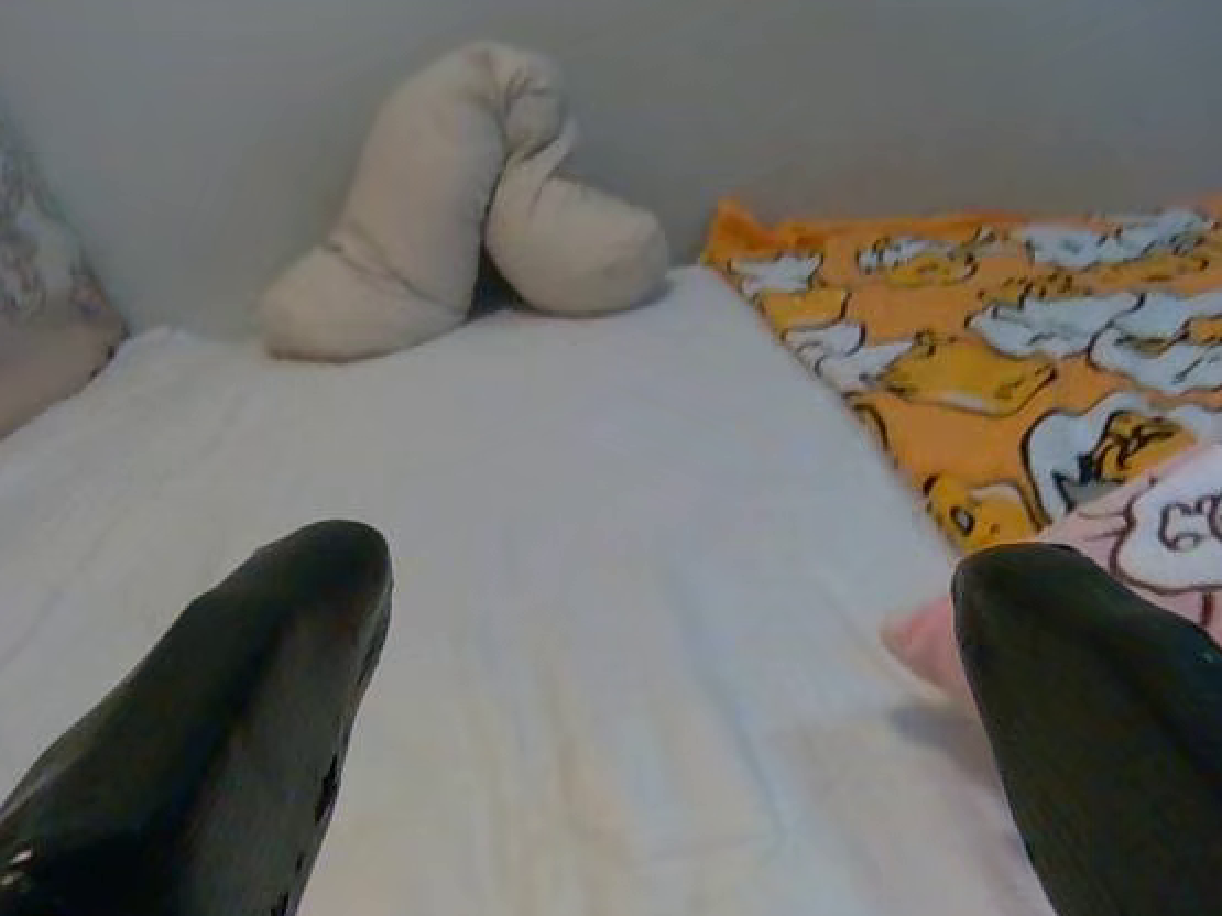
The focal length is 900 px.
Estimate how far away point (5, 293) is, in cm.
107.7
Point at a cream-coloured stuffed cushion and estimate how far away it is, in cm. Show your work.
Location: (463, 212)
Edges: (424, 71), (468, 313)
Span in pixels = √((468 − 424)² + (313 − 71)²) = 246 px
Real span ≈ 28.2 cm
Depth = focal length × real span / span in pixels = 900 × 28.2 / 246 = 103.2 cm
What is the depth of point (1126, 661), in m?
0.07
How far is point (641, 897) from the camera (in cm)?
33.7
